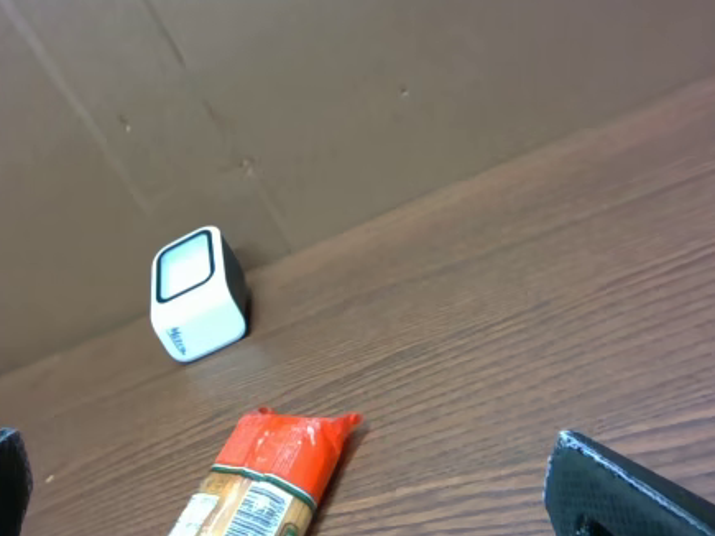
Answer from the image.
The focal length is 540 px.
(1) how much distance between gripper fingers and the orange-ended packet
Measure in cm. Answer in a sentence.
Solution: It measures 22.6 cm.
